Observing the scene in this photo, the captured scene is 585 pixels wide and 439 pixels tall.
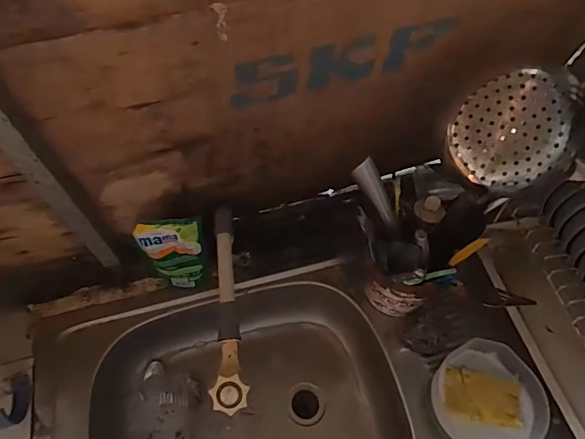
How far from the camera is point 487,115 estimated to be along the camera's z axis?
1.723ft

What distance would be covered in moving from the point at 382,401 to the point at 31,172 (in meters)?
0.636

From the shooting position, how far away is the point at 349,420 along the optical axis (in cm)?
74.2

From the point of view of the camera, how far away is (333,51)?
1.700ft

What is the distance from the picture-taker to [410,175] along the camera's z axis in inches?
34.64

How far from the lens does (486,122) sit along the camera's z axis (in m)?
0.527

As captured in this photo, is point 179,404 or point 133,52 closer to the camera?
point 133,52

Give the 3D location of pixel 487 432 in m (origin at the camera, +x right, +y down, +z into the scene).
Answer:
(0.270, 0.296, 0.619)

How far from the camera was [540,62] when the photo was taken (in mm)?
658

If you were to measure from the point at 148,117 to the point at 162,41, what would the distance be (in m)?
0.112

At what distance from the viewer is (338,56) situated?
0.528 meters

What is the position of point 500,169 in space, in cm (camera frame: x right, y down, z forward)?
(24.9, -6.0, 53.6)

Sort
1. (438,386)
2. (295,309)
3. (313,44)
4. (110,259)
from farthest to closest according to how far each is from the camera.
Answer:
(295,309), (110,259), (438,386), (313,44)

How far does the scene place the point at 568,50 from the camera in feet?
2.273

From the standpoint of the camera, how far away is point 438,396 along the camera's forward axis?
635 millimetres

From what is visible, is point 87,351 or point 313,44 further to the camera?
point 87,351

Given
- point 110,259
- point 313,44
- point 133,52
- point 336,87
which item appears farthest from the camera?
point 110,259

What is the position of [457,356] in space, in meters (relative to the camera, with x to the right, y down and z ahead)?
(0.248, 0.207, 0.672)

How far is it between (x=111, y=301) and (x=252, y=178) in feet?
1.101

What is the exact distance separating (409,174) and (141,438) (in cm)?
68.3

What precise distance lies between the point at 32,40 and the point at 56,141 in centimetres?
14.2

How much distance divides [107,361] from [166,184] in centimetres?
33.3
